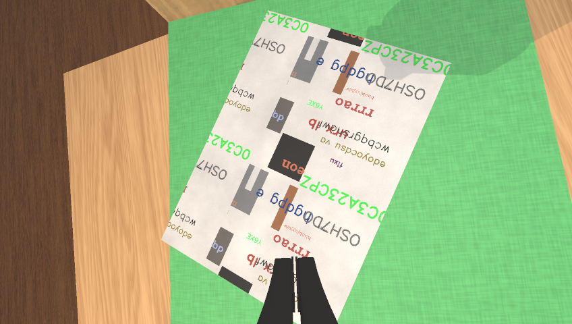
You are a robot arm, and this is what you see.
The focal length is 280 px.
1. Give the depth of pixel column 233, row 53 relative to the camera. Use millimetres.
about 336 mm
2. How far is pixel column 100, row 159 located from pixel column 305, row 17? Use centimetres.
about 31.2 cm
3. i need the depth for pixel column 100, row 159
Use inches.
about 14.3 in
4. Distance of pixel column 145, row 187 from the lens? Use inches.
about 13.4 in
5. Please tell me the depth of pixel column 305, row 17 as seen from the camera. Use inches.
about 12.6 in
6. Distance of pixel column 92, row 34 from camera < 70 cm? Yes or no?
no
